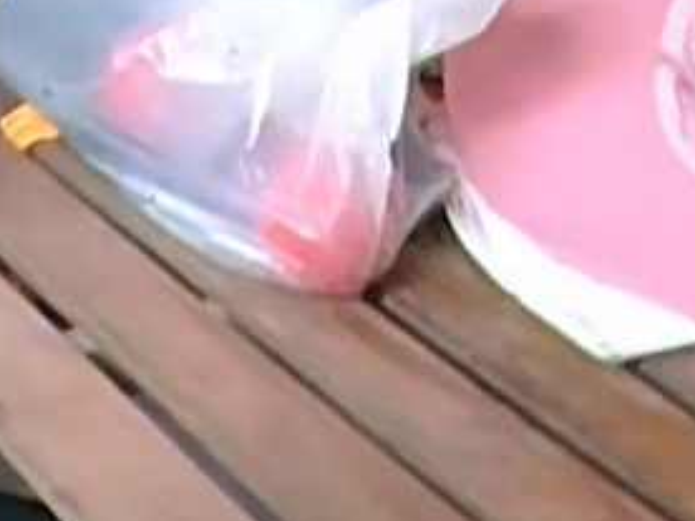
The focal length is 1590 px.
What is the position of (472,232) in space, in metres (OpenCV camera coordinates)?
(0.067, -0.015, 0.857)

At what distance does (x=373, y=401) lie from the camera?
0.724 meters

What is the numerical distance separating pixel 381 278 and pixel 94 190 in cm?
19.3

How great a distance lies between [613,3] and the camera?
97.9 cm

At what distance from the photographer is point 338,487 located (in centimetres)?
64.6

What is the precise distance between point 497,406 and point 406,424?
0.153ft

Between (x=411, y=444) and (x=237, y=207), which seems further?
(x=237, y=207)

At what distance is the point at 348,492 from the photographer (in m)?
0.640

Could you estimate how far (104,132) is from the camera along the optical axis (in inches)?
33.31

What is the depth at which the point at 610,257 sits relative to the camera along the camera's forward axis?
35.73 inches

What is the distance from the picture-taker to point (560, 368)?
765 mm

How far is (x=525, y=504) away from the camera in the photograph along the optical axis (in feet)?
2.155

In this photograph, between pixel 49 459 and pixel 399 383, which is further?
pixel 399 383

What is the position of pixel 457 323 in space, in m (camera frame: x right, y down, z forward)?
(0.054, 0.031, 0.784)

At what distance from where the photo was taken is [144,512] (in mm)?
593

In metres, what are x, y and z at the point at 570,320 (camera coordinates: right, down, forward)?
(0.108, 0.030, 0.780)

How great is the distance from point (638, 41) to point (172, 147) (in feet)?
1.030

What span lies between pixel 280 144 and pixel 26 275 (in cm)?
13.8

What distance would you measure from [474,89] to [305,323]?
0.233 m

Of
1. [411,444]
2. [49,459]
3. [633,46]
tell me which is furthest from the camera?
[633,46]

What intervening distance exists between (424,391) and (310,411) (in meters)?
0.060

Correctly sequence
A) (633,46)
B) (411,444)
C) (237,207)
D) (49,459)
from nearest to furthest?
1. (49,459)
2. (411,444)
3. (237,207)
4. (633,46)

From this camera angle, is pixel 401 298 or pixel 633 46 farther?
pixel 633 46
